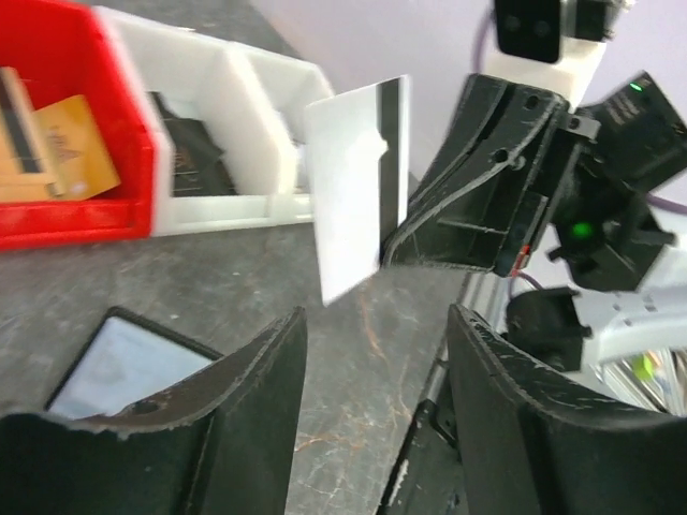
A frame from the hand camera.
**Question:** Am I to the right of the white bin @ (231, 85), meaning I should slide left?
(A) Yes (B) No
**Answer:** A

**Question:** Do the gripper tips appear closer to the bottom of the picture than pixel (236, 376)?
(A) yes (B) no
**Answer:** B

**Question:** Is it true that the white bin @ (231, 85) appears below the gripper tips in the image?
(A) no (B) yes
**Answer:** A

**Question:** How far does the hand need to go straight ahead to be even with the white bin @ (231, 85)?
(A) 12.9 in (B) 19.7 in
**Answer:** A

